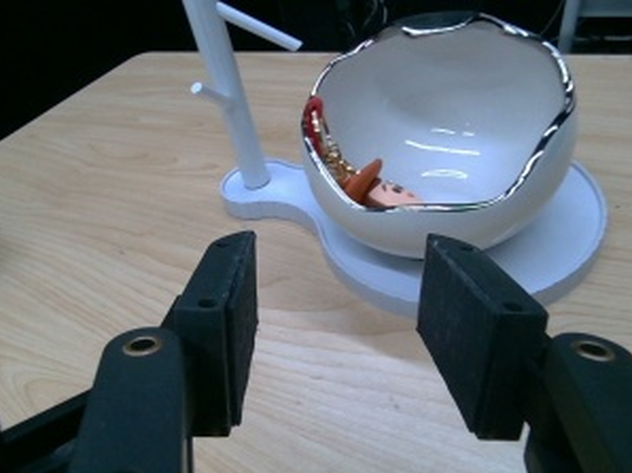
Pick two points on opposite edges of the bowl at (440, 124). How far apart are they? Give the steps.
Physical span ≈ 12.2 cm
Edges: (304, 153), (576, 121)
Apparent span = sqrt((576 - 304)^2 + (153 - 121)^2) = 274 px
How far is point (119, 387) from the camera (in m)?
0.062
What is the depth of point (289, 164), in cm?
35.9
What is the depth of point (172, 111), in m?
0.513
